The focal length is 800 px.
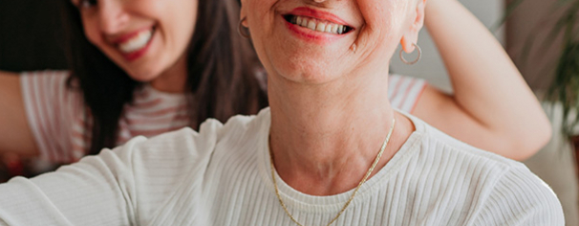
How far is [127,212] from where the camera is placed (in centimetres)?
89

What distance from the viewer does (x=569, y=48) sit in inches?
67.2

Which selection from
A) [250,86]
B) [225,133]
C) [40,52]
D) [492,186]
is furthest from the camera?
[40,52]

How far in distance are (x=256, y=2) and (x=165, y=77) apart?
56cm

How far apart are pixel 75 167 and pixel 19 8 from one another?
3.48 metres

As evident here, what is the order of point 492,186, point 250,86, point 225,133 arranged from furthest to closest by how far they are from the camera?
point 250,86, point 225,133, point 492,186

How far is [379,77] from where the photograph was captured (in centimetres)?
81

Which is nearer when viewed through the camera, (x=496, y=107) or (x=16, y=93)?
(x=496, y=107)

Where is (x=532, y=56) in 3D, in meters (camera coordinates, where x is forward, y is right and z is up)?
(3.60, 1.08, 0.25)

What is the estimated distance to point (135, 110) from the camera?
1.31m

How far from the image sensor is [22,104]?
1373 mm

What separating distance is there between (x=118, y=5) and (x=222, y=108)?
0.77 ft

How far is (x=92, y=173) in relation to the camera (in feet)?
2.92

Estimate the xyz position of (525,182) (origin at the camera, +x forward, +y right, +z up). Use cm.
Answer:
(76, 22, -6)

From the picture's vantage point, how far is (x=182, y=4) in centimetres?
128

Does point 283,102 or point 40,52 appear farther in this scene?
point 40,52

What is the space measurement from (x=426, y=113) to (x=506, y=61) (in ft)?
0.44

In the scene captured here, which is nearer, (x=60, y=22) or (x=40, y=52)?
(x=60, y=22)

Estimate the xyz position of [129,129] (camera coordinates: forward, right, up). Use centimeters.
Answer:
(129, -26, -3)

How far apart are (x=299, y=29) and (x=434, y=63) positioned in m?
2.71

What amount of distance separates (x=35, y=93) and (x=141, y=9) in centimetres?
29

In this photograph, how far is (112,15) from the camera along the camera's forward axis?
1220 mm

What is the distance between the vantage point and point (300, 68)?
749 millimetres
